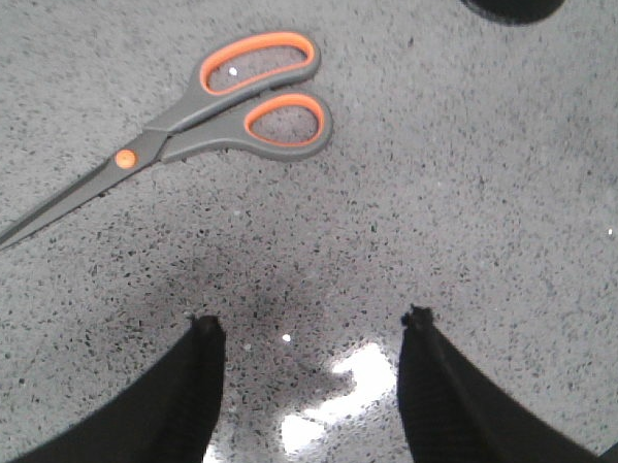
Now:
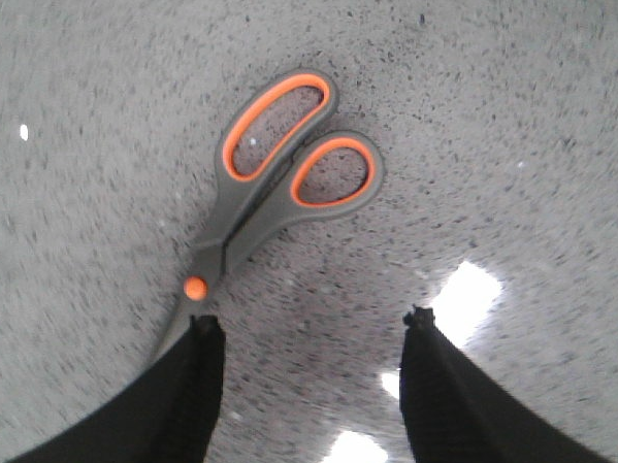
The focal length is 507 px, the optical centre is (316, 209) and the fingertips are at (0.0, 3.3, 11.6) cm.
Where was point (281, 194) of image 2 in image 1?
[235, 117]
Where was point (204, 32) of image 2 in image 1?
out of view
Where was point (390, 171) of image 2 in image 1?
[334, 144]
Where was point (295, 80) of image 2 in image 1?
[289, 38]
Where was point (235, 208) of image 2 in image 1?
[191, 112]
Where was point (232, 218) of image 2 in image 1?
[185, 118]
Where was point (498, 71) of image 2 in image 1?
[453, 106]
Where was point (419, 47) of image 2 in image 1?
[399, 61]
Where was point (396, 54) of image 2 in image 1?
[379, 57]
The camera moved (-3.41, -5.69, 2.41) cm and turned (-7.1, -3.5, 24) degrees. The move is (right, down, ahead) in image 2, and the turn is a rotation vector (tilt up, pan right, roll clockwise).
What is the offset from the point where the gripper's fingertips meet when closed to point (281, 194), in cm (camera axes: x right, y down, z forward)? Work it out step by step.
In image 1: (235, 117)
Lens distortion: small
Without the rotation = (235, 117) rotated by (7.1, 3.5, -24) degrees = (220, 89)
Disparity in y = 89 - 194 = -105 px
Pixels from centre = 89 - 209 = -120 px
Depth = (focal length * move down - pixels from centre * move ahead) / disparity = (507 * (-5.69) - (-120) * 2.41) / (-105) = (-2884.83 - (-289.2)) / (-105) = -2595.63 / (-105) = 24.7 cm
Right of the camera = (x - centre x) * depth / focal length = (281 - 316) * 24.7 / 507 = -1.7 cm
Down from the camera = (y - centre y) * depth / focal length = (194 - 209) * 24.7 / 507 = -0.7 cm
Offset = (right, down, depth) - fingertips = (-1.7, -0.7, 24.7) - (0.0, 3.3, 11.6) = (-1.7, -4.0, 13.1) cm
Between the fingers? no
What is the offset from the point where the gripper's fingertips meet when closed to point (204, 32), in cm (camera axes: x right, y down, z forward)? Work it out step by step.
In image 1: out of view, so can't triangulate
Estimated depth ≈ 27.0 cm
Right of the camera = (x - centre x) * depth / focal length = (204 - 316) * 27.0 / 507 = -6.0 cm
Down from the camera = (y - centre y) * depth / focal length = (32 - 209) * 27.0 / 507 = -9.4 cm
Offset = (right, down, depth) - fingertips = (-6.0, -9.4, 27.0) - (0.0, 3.3, 11.6) = (-6.0, -12.7, 15.4) cm
Between the fingers? no
